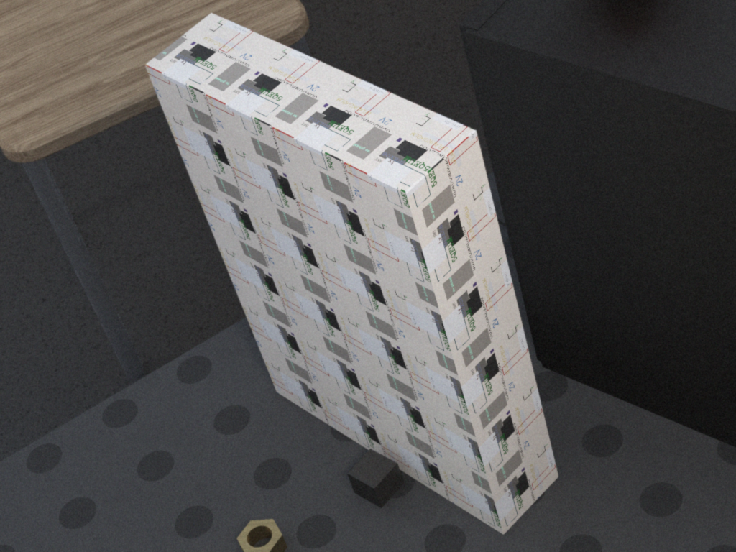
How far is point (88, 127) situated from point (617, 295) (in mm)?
1313

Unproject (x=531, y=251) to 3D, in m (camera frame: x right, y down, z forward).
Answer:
(0.100, -0.015, 1.049)

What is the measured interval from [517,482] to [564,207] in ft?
0.562

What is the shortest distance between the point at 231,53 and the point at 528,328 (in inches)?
12.52

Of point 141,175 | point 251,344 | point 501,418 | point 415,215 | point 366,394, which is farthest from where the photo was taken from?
point 141,175

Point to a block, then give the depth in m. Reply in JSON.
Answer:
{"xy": [375, 478], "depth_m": 1.073}

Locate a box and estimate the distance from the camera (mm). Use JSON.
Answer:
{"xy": [364, 261], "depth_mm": 936}

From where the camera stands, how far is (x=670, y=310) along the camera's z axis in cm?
100.0

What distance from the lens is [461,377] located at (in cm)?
94.8

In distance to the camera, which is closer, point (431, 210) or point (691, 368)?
point (431, 210)

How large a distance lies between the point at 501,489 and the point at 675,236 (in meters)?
0.191

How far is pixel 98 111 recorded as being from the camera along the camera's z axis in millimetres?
2219

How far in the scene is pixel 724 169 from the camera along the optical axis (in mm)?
883

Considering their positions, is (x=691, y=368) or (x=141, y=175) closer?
(x=691, y=368)

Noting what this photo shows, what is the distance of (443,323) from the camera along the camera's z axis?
915mm

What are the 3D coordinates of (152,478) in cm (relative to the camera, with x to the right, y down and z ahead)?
(-14.4, 13.5, 114.6)

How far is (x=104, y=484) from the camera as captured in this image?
115.1 cm

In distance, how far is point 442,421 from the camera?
100.3cm

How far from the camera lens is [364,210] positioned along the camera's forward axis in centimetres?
89.4
